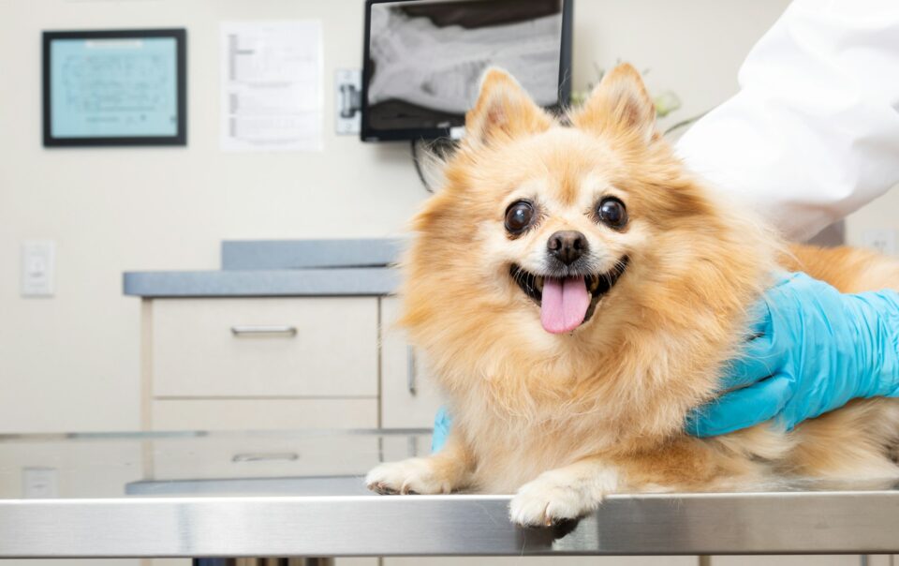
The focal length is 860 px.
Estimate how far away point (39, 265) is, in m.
3.242
